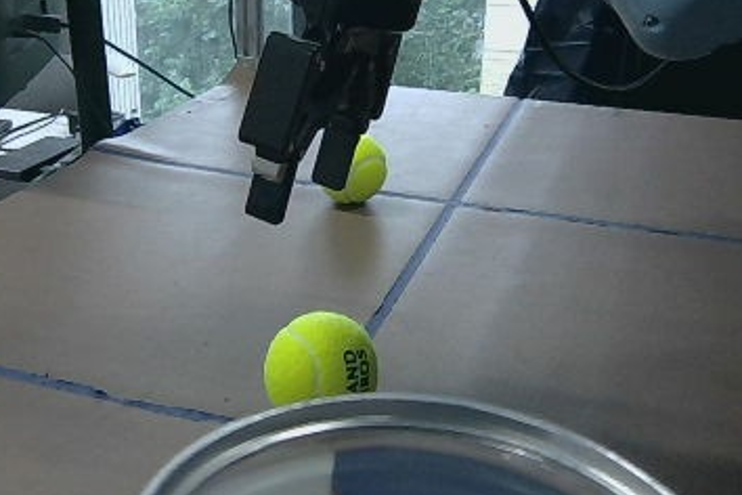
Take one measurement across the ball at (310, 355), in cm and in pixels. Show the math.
Physical span ≈ 6.2 cm
Opposite edges: (265, 362), (371, 347)
Span in pixels = sqrt((371 - 265)^2 + (362 - 347)^2) = 107 px
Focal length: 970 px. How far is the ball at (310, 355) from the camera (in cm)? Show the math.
Distance from the camera = focal length * physical span / span in pixels = 970 * 6.2 / 107 = 56.2 cm
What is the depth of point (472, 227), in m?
0.874
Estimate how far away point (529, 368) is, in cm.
64.8
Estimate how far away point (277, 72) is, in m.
0.465
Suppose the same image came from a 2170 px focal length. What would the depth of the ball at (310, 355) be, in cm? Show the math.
Distance from the camera = focal length * physical span / span in pixels = 2170 * 6.2 / 107 = 125.7 cm
